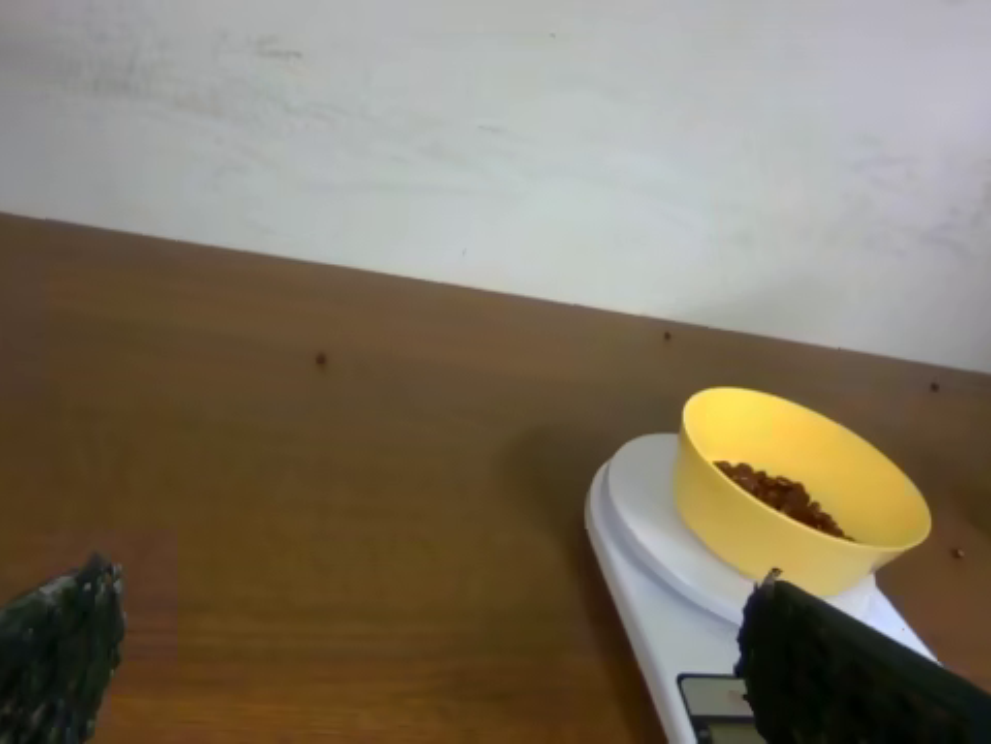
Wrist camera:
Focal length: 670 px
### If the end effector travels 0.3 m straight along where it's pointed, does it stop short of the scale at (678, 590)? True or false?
false

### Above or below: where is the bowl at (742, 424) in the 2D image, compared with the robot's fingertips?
above

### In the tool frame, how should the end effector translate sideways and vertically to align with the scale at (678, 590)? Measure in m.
0.111 m to the right, then 0.156 m down

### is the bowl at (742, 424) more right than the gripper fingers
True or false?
true

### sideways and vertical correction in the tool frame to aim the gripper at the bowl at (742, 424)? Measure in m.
0.172 m to the right, then 0.122 m down

